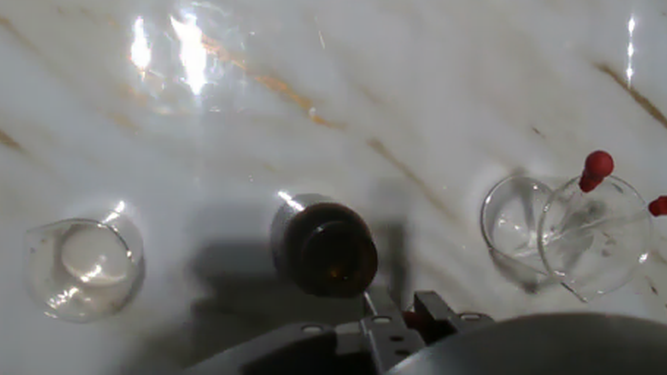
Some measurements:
What's the z-distance of the spot at x=170, y=352 from the camera?
17.6 in.
The spot at x=199, y=34 is how far from the camera?
17.1 in.
What's the spatial distance between the spot at x=12, y=284 and the spot at x=70, y=43?
6.4 in.
Please report the distance between the lens and the spot at x=202, y=126.
17.3 in.
